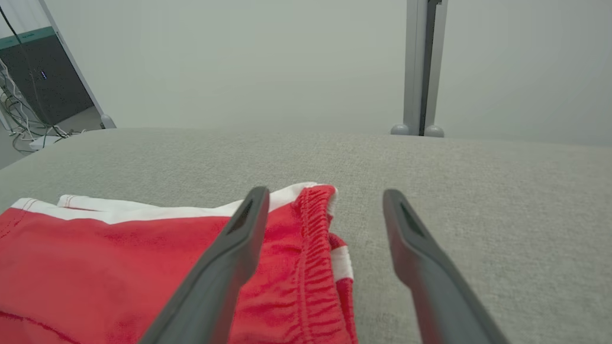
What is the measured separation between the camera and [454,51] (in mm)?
511

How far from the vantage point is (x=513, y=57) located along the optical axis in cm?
47.5

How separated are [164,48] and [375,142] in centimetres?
66.2

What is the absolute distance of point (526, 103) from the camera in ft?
1.643

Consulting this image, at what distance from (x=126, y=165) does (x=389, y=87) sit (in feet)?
1.568

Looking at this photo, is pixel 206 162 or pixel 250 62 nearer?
pixel 206 162

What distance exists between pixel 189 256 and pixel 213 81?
0.640 metres

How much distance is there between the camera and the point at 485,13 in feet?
1.516

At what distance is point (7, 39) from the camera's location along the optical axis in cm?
144.7

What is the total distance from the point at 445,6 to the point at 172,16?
59.1 centimetres

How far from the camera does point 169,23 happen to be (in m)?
0.711

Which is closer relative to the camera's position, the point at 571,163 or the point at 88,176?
the point at 571,163

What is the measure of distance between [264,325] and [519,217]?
18.7 cm

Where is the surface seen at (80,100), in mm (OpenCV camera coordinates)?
(-1341, -424, 1816)

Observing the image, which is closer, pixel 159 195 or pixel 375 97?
pixel 159 195

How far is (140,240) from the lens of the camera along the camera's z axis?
0.704ft

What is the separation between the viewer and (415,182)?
0.817 feet

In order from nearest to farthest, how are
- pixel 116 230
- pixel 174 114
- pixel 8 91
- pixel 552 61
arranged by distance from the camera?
pixel 116 230 < pixel 552 61 < pixel 174 114 < pixel 8 91

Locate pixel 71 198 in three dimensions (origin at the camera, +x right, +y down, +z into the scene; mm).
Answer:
(-221, 25, 286)

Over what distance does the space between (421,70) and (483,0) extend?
5.77 inches

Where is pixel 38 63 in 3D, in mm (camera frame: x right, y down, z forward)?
(-1395, -568, 1587)

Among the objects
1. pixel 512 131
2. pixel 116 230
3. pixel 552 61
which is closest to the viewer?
pixel 116 230

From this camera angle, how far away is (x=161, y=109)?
2.923ft
